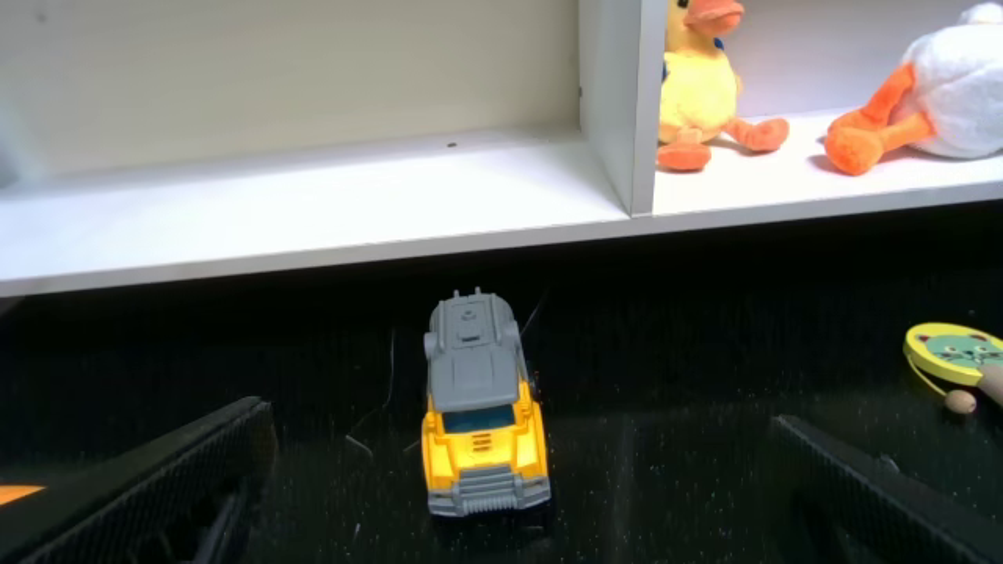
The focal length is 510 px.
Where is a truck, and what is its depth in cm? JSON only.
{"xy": [481, 423], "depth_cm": 22.9}
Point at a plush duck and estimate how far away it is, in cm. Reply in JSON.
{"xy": [934, 108], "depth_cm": 29.2}
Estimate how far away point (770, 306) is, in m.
0.355
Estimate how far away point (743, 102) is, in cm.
40.2
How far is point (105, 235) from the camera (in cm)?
34.9
